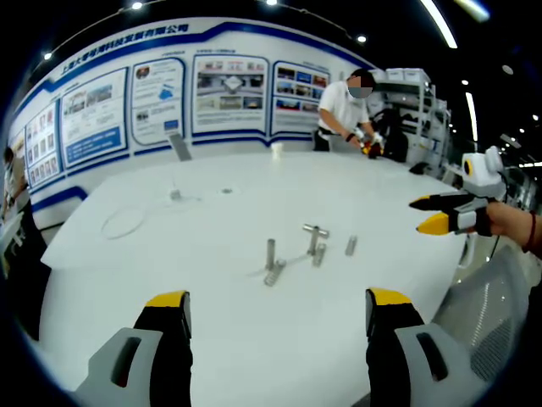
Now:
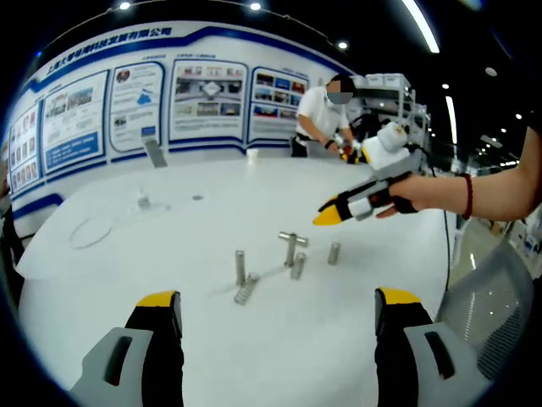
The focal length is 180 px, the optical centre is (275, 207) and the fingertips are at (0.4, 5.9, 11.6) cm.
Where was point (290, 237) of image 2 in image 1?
[314, 229]
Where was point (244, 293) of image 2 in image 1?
[272, 276]
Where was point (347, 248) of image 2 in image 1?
[363, 240]
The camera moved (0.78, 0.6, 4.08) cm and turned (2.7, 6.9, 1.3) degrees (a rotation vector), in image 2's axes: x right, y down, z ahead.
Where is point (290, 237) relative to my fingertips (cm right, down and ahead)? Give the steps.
Same point in image 1: (314, 229)
Lens distortion: small
With the camera's turn undone = (314, 229) rotated by (-2.7, -6.9, -1.3) degrees = (293, 237)
Disparity in x = 293 − 290 = 3 px, too small to triangulate
Depth by eye ≈ 26.1 cm
Right of the camera = (x − centre x) × depth / focal length = (290 − 275) × 26.1 / 180 = 2.2 cm
Down from the camera = (y − centre y) × depth / focal length = (237 − 207) × 26.1 / 180 = 4.3 cm
Offset = (right, down, depth) − fingertips = (2.2, 4.3, 26.1) − (0.4, 5.9, 11.6) = (1.8, -1.6, 14.5) cm
Is that point where the fingertips would close? no
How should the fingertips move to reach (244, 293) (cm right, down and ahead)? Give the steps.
Same point in image 1: (272, 276)
Lens distortion: small
With the camera's turn undone = (272, 276) rotated by (-2.7, -6.9, -1.3) degrees = (252, 287)
Disparity in x = 252 − 244 = 8 px, too small to triangulate
Depth by eye ≈ 22.1 cm
Right of the camera ≈ -4.2 cm
Down from the camera ≈ 11.6 cm
Offset = (right, down, depth) − fingertips = (-4.2, 11.6, 22.1) − (0.4, 5.9, 11.6) = (-4.6, 5.7, 10.5) cm
Is that point where the fingertips would close? no
